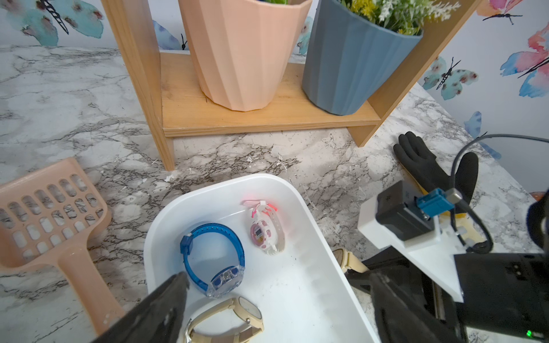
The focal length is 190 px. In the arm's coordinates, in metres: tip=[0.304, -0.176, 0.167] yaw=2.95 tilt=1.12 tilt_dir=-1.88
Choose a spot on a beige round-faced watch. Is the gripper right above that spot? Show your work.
Beige round-faced watch: at (244, 309)
Where the gripper would land: (247, 305)
Error right in the image ≈ -0.002 m
Error up in the image ≈ -0.004 m
Image right, in the arm's axes = (cos(yaw), sin(yaw)) = (cos(2.95), sin(2.95)) = (-0.982, 0.190)
Image up, in the arm's axes = (-sin(yaw), cos(yaw)) = (-0.190, -0.982)
Move = error right * image right + error up * image up = -0.002 * (-0.982, 0.190) + (-0.004) * (-0.190, -0.982) = (0.003, 0.004) m
Goal = tip + move = (0.304, -0.176) + (0.003, 0.004) = (0.307, -0.172) m
Distance to move = sqrt(0.003^2 + 0.004^2) = 0.005 m
Lined up (within 0.02 m)? 0.005 < 0.02, so yes
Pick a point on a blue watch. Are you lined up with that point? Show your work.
Blue watch: at (226, 281)
Where the gripper would land: (247, 305)
Error right in the image ≈ -0.025 m
Error up in the image ≈ 0.018 m
Image right, in the arm's axes = (cos(yaw), sin(yaw)) = (cos(2.95), sin(2.95)) = (-0.982, 0.190)
Image up, in the arm's axes = (-sin(yaw), cos(yaw)) = (-0.190, -0.982)
Move = error right * image right + error up * image up = -0.025 * (-0.982, 0.190) + 0.018 * (-0.190, -0.982) = (0.021, -0.022) m
Goal = tip + move = (0.304, -0.176) + (0.021, -0.022) = (0.325, -0.198) m
Distance to move = sqrt(0.021^2 + (-0.022)^2) = 0.030 m
Lined up (within 0.02 m)? 0.030 >= 0.02, so no
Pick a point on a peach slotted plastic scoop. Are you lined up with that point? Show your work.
Peach slotted plastic scoop: at (54, 209)
Where the gripper would land: (247, 305)
Error right in the image ≈ -0.224 m
Error up in the image ≈ 0.085 m
Image right, in the arm's axes = (cos(yaw), sin(yaw)) = (cos(2.95), sin(2.95)) = (-0.982, 0.190)
Image up, in the arm's axes = (-sin(yaw), cos(yaw)) = (-0.190, -0.982)
Move = error right * image right + error up * image up = -0.224 * (-0.982, 0.190) + 0.085 * (-0.190, -0.982) = (0.204, -0.126) m
Goal = tip + move = (0.304, -0.176) + (0.204, -0.126) = (0.508, -0.302) m
Distance to move = sqrt(0.204^2 + (-0.126)^2) = 0.240 m
Lined up (within 0.02 m)? 0.240 >= 0.02, so no
